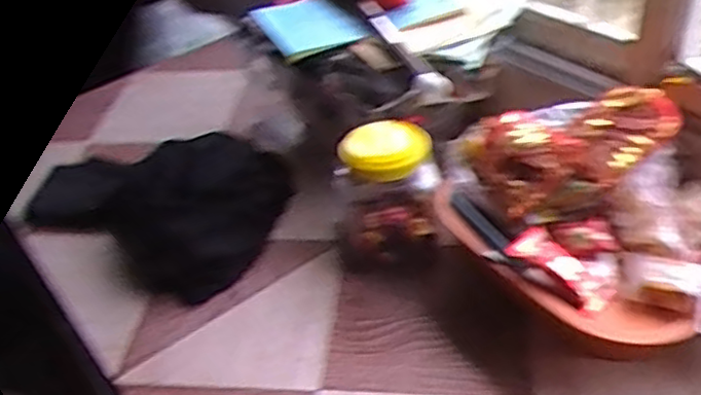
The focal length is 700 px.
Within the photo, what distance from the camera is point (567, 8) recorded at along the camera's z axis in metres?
0.970

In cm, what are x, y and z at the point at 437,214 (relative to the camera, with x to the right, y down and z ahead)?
(9.6, 1.9, 77.4)

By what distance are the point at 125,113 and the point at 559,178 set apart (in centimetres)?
70.8

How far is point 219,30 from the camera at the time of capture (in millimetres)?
1266

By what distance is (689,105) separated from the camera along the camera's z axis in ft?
2.352

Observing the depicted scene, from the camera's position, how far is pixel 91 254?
0.865 m

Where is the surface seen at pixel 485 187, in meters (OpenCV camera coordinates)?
(0.152, -0.011, 0.782)

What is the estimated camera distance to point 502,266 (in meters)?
0.681

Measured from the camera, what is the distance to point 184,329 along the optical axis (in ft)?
2.511

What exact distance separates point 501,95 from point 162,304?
1.648 feet

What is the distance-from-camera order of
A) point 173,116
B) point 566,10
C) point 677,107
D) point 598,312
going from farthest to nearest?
point 173,116
point 566,10
point 677,107
point 598,312

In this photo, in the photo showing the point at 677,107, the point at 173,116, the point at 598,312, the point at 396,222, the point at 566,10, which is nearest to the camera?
the point at 598,312

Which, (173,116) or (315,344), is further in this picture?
(173,116)

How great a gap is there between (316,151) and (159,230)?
10.00 inches

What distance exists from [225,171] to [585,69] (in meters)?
0.484

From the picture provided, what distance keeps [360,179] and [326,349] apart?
0.185 meters

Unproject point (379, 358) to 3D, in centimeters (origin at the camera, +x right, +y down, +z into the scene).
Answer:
(3.0, 16.5, 71.6)

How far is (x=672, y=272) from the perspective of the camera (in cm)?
64.3

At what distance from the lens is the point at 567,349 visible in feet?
2.268

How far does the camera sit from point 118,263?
0.847m

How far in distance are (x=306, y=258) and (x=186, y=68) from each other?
22.07 inches

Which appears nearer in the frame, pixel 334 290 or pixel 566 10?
pixel 334 290
